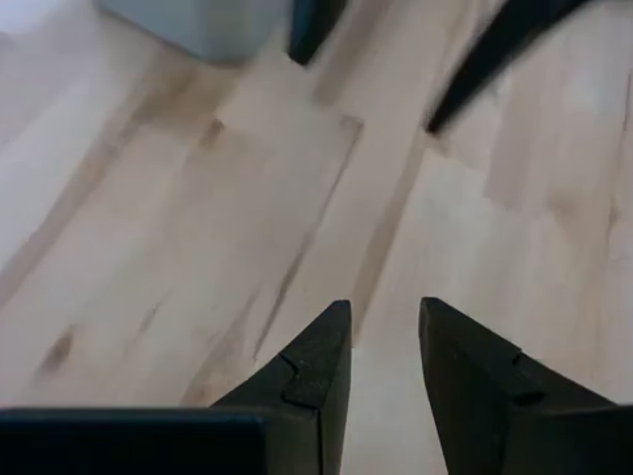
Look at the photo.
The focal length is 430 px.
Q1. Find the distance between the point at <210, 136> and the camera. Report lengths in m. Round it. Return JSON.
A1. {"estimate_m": 0.27}

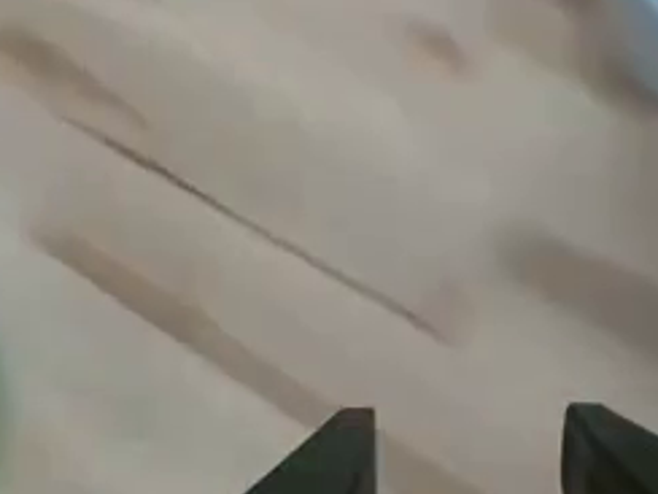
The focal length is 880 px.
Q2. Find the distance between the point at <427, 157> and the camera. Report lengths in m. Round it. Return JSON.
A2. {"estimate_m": 0.28}

